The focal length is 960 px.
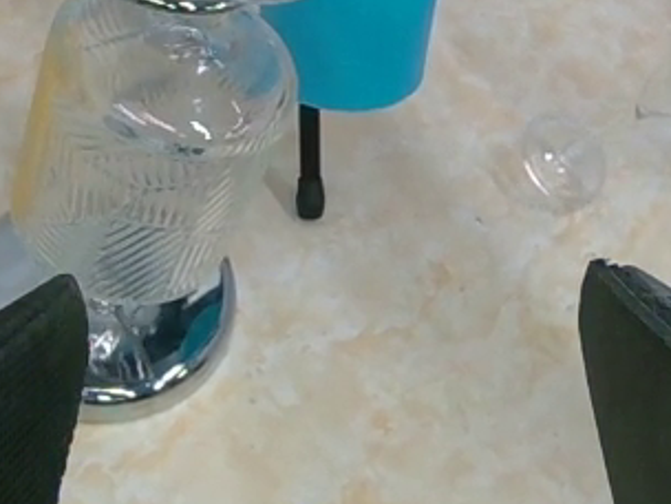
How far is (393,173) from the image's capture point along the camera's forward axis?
2.131 feet

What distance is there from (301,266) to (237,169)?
1.077 ft

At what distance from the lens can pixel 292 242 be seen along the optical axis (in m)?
0.597

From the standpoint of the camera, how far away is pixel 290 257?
59.1 cm

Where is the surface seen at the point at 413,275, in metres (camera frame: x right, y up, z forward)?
(0.049, -0.014, 0.606)

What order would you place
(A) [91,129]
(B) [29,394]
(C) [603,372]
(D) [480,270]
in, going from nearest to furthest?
(B) [29,394], (C) [603,372], (A) [91,129], (D) [480,270]

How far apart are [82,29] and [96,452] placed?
12.31 inches

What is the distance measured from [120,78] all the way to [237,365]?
1.073ft

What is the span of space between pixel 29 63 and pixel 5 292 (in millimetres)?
192

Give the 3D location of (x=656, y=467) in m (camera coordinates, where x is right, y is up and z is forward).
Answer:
(0.040, -0.026, 0.120)

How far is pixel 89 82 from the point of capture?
0.232 meters

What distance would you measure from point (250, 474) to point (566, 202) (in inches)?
11.99

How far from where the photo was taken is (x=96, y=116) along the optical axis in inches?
9.32

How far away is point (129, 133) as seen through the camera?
237 mm

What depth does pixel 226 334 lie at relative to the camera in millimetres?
540

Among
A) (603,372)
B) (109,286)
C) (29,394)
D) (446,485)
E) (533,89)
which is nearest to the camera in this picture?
(29,394)

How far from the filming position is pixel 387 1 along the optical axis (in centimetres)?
39.5

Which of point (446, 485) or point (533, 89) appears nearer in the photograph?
point (446, 485)

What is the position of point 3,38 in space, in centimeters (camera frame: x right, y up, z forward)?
(-22.5, 14.4, 63.5)

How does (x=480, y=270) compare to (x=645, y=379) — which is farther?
(x=480, y=270)

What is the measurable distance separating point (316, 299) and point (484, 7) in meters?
0.336

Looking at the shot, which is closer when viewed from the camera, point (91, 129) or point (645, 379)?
point (645, 379)

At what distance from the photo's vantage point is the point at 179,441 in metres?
0.508
